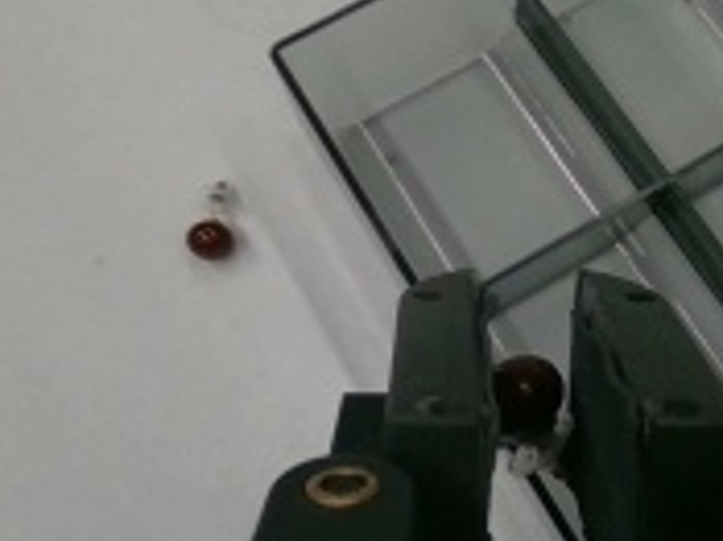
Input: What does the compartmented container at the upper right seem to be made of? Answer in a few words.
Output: Clear plastic or glass
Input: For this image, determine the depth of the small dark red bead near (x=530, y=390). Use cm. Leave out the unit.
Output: 8.7
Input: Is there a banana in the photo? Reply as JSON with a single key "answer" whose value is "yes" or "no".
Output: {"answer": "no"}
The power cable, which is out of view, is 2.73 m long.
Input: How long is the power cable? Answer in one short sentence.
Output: The power cable is 2.73 m long.
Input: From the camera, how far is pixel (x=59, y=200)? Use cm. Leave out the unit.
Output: 23.3
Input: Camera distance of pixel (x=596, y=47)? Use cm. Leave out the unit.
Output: 22.6
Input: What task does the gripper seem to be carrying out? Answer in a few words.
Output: Picking up and sorting small earrings
